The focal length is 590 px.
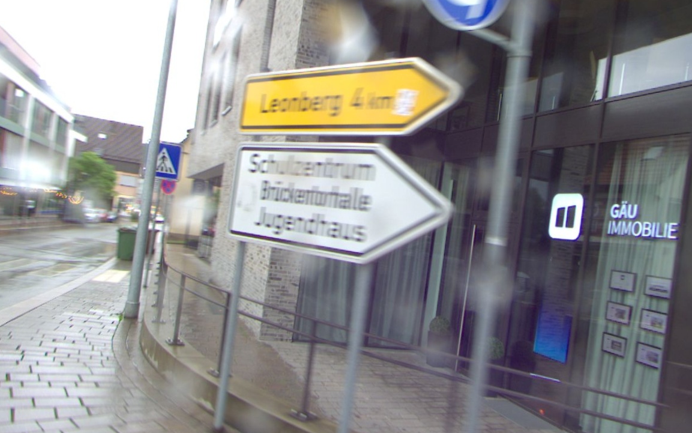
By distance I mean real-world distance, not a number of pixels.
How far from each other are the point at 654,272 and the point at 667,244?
34cm

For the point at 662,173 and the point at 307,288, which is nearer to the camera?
the point at 662,173

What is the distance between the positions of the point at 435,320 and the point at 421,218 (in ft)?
28.1

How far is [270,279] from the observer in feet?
33.0

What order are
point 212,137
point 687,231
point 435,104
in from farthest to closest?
point 212,137 → point 687,231 → point 435,104

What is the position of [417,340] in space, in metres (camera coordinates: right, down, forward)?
(1.37, 2.31, 11.45)

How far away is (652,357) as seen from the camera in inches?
479

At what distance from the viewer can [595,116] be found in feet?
25.4

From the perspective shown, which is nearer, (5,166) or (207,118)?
(207,118)

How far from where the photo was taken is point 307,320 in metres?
10.6

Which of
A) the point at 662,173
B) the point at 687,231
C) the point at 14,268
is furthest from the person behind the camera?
the point at 14,268

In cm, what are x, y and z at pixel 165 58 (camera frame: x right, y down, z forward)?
(-252, -212, 819)

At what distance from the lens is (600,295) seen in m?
7.67

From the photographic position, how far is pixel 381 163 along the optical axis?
3.29 metres

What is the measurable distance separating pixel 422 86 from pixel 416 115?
0.49ft

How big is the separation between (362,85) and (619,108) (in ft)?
16.9

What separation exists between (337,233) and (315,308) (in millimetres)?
7366

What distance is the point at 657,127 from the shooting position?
6.81 m

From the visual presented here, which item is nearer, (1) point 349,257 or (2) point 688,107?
(1) point 349,257

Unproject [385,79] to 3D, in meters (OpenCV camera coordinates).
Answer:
(0.21, -0.74, 3.35)

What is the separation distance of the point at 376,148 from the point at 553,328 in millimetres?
9910

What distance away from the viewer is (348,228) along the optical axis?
11.2 ft

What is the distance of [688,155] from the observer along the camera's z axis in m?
6.76
